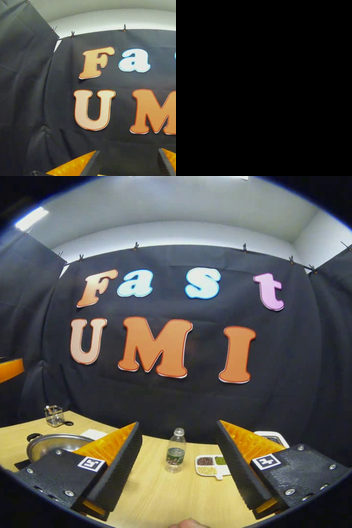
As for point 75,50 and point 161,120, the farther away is point 75,50.
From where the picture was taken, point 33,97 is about 852 millimeters away.
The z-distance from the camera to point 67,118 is 884 millimeters.
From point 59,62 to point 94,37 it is 407 millimeters.
